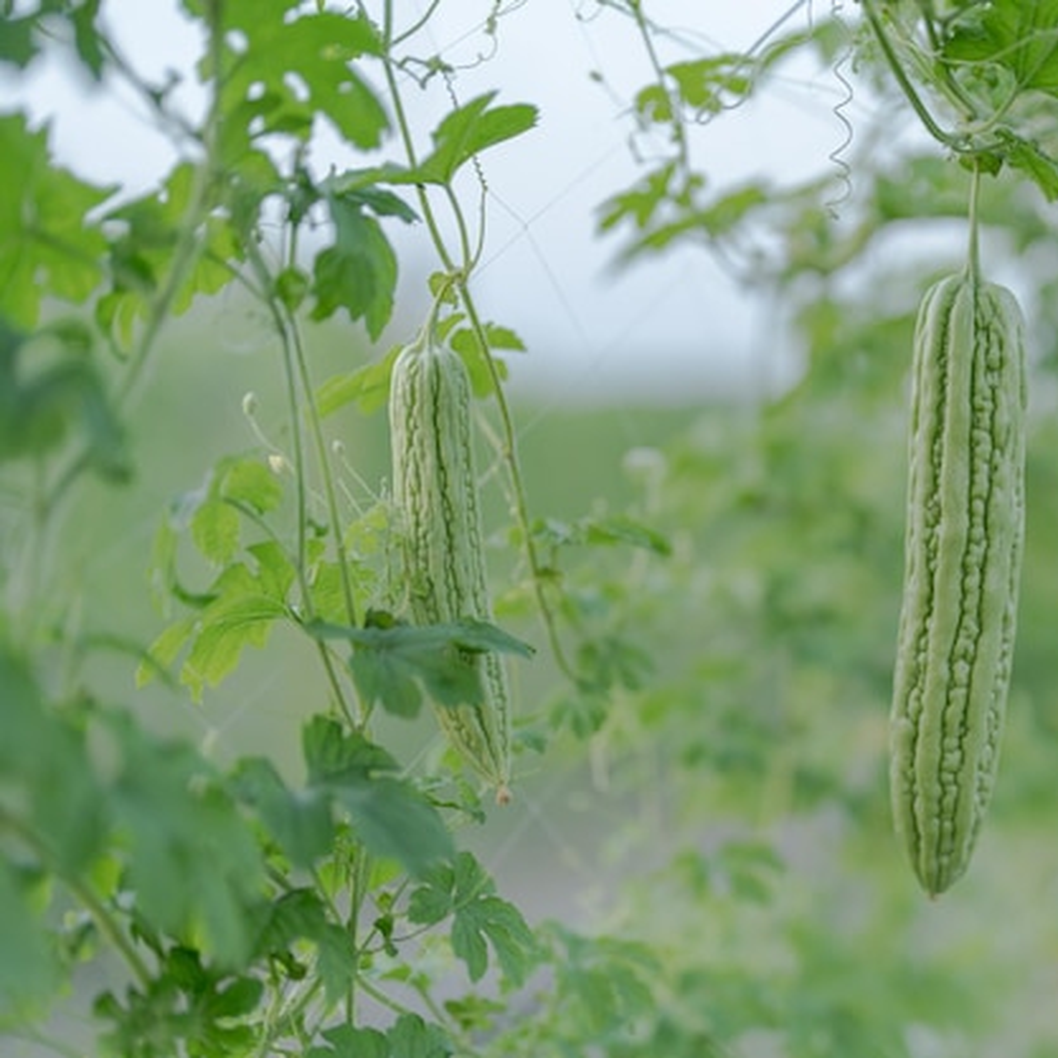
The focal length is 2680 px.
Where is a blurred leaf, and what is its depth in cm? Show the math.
Position in the image: (419, 660)
Edges: (308, 630), (531, 655)
Size in the image = sqrt((531 - 308)^2 + (655 - 630)^2) = 224 px
True size ≈ 9.2 cm
Distance from the camera = focal length * true size / size in the image = 2680 * 9.2 / 224 = 110.1 cm
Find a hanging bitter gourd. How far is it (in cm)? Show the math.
Position in the image: (957, 569)
Edges: (932, 894), (973, 265)
Size in the image = sqrt((973 - 932)^2 + (894 - 265)^2) = 630 px
True size ≈ 27.4 cm
Distance from the camera = focal length * true size / size in the image = 2680 * 27.4 / 630 = 116.6 cm
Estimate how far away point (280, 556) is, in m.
1.17
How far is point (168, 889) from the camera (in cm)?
92.2
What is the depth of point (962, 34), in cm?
118.4
